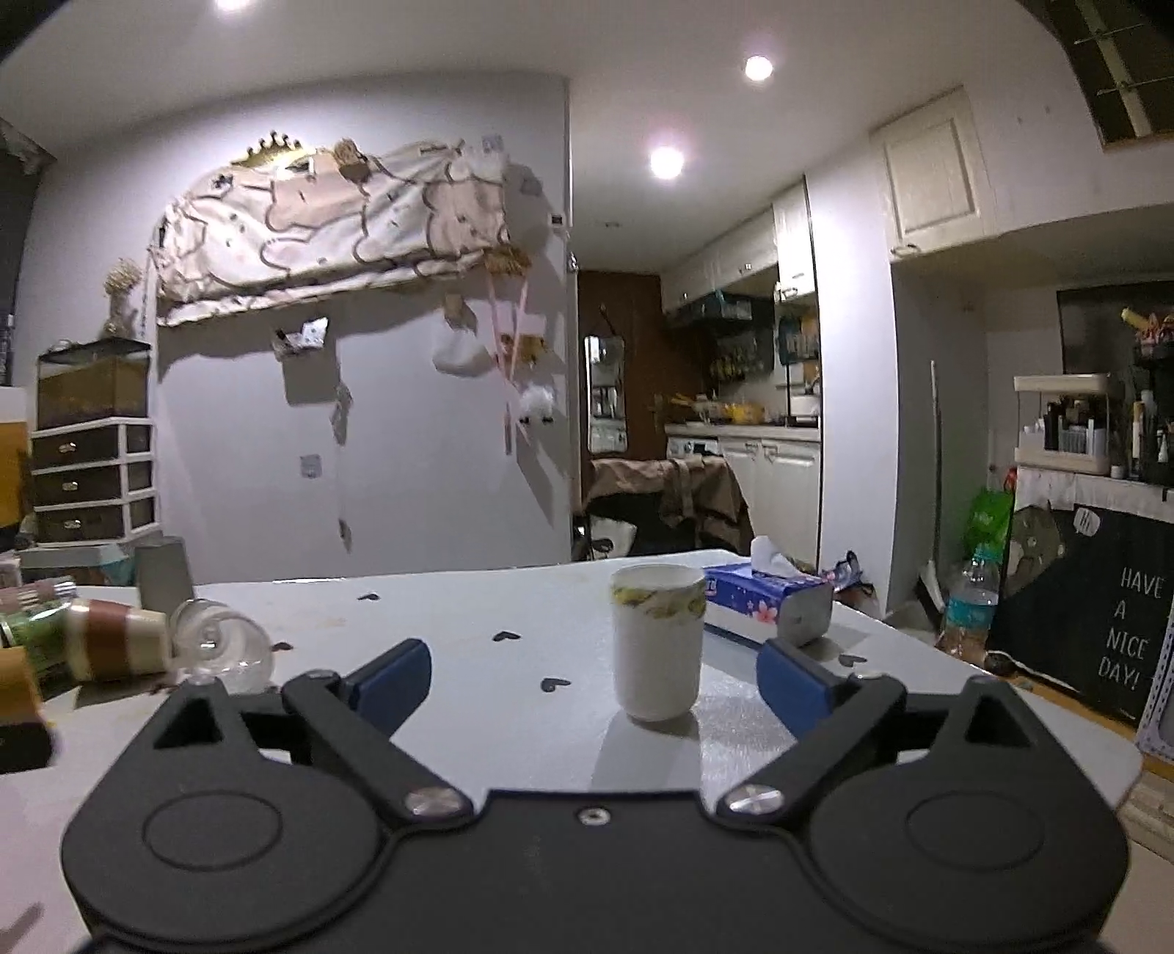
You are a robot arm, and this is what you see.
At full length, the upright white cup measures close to 4.4 inches.
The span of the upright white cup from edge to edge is 2.3 inches.
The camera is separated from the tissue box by 17.9 inches.
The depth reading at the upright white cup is 13.4 inches.
